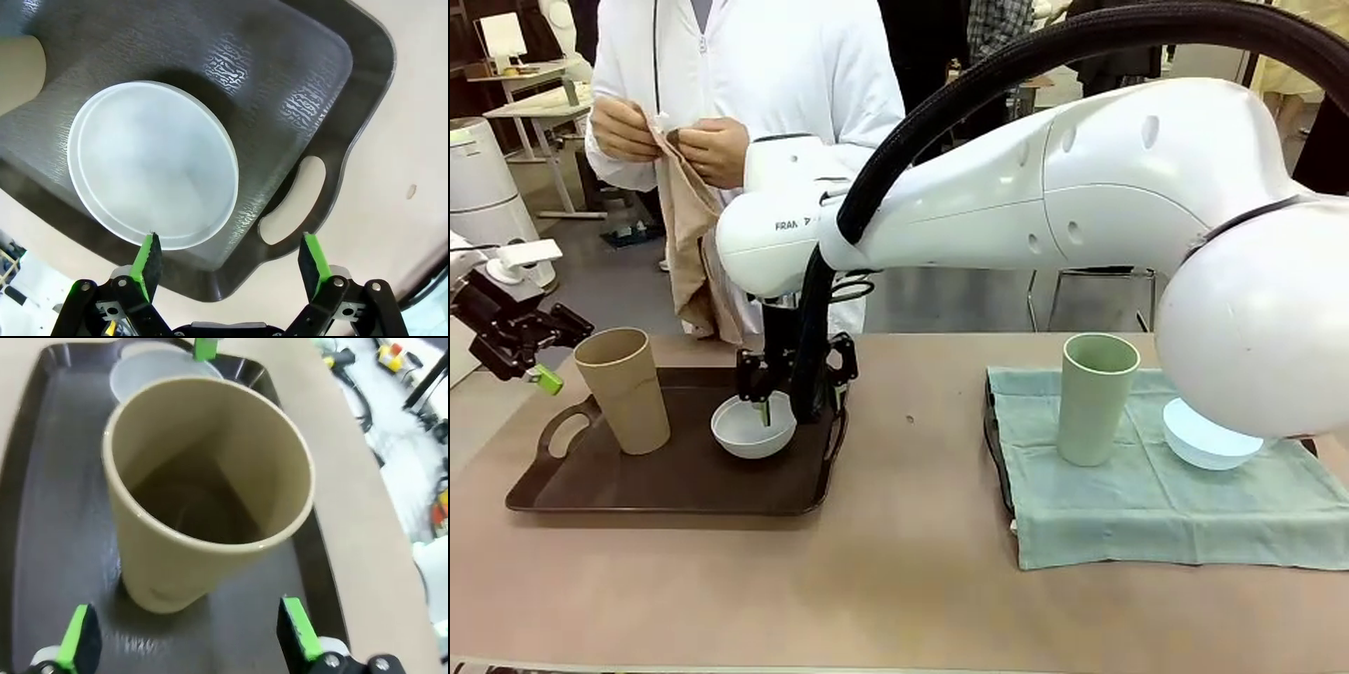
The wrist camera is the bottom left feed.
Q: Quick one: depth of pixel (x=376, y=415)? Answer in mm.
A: 767
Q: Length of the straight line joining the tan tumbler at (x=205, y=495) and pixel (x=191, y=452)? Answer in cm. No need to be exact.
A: 4
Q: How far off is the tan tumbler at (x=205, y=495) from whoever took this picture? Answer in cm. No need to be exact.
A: 21
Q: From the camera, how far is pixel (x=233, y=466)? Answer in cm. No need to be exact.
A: 19
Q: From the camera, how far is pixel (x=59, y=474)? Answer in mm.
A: 280
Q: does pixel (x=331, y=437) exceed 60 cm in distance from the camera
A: no
